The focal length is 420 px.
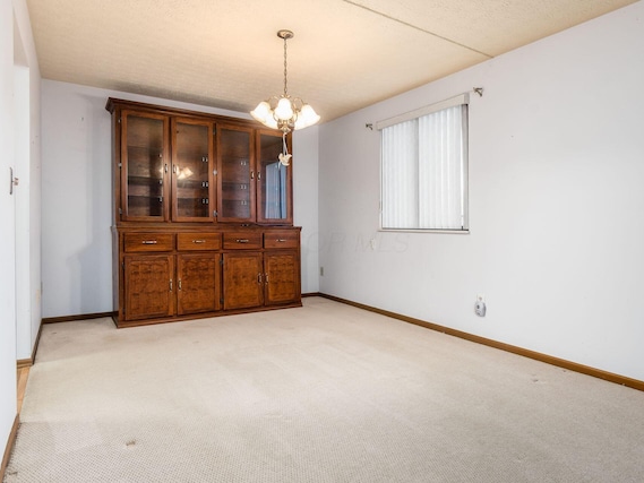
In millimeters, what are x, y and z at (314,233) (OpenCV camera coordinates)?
(-108, -113, 5992)

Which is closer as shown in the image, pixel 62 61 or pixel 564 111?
pixel 564 111

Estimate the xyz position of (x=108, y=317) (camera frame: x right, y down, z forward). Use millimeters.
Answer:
(-2283, 811, 4599)

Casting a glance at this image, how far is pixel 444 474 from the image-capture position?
1.66 metres

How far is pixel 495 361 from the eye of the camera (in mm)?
3072

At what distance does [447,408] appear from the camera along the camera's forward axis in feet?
7.43

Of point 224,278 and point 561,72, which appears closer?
point 561,72

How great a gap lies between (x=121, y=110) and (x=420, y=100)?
2.97 metres

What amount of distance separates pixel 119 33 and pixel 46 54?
93 centimetres

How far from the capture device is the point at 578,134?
2854mm

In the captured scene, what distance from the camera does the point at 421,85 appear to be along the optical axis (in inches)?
164

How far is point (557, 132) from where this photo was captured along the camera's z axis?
2982 millimetres

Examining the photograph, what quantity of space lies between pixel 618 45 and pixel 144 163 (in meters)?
4.16

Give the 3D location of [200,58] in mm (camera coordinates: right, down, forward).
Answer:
(-1008, -1530, 3561)

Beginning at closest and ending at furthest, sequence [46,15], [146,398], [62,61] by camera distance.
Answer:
[146,398], [46,15], [62,61]

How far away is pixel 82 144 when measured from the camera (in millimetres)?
4485

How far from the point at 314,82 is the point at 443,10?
166cm

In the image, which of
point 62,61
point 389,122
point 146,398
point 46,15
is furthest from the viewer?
point 389,122

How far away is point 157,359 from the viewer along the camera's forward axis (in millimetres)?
3162

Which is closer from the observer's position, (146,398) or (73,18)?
(146,398)

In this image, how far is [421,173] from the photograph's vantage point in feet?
13.8

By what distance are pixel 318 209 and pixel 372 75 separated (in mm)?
2405

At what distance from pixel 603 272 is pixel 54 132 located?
5.00 metres
